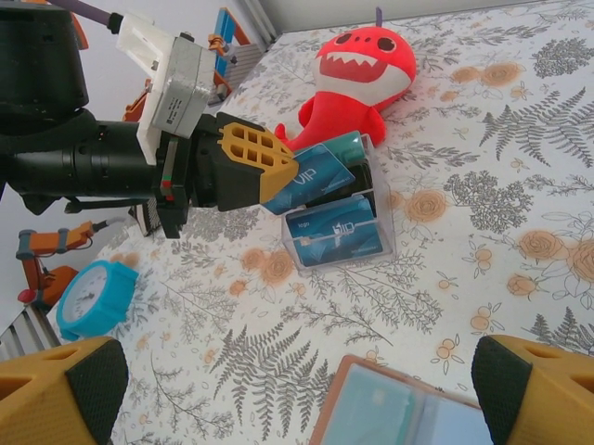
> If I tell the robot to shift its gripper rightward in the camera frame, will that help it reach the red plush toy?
yes
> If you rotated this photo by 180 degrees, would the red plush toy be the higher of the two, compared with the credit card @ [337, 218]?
no
